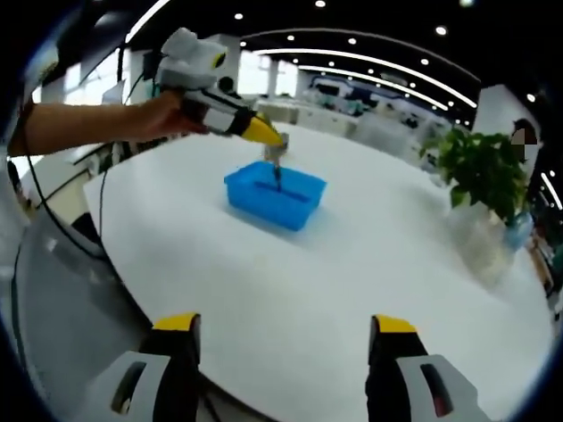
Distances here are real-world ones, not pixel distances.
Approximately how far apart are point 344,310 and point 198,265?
0.208 m

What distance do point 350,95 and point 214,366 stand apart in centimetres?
553.3

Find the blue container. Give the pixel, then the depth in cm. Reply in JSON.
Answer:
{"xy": [264, 206], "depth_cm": 32.7}

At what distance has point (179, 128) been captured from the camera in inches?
8.17

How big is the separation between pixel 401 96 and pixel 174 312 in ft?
18.555

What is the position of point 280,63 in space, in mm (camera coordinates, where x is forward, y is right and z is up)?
(4049, -37, 4092)

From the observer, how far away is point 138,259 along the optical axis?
0.757 ft

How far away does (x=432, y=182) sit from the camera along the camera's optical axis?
27.17 inches

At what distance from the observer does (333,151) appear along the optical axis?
2.471 ft

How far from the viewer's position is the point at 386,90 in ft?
11.978

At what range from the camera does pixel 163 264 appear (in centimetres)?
23.3

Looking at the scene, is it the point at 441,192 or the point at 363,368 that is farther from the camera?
the point at 441,192

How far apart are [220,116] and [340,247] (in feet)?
0.855

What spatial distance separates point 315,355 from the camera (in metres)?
0.157

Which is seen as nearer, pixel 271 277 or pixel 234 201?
pixel 271 277

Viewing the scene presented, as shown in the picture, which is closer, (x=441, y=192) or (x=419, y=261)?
(x=419, y=261)

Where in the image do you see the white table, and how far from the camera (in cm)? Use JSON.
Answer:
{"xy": [351, 264], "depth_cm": 27.0}

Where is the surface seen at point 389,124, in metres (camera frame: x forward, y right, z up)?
(1.289, 0.905, 0.751)

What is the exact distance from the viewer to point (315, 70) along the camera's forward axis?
13.860 ft

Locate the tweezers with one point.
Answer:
(276,173)

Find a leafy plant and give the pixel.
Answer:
[481,170]
